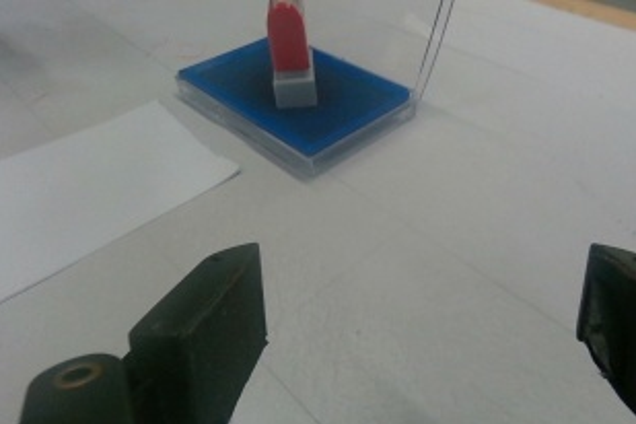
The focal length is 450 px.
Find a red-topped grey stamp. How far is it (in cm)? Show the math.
Location: (291, 54)
Opposite edges: (269, 55), (310, 51)
Size in the image = √((310 - 269)² + (55 - 51)²) = 41 px
Real size ≈ 2.3 cm
Depth = focal length · real size / size in the image = 450 · 2.3 / 41 = 25.2 cm
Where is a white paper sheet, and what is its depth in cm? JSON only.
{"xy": [58, 194], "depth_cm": 23.3}
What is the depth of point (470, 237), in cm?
21.2
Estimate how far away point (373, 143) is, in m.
0.262
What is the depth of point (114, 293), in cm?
19.0
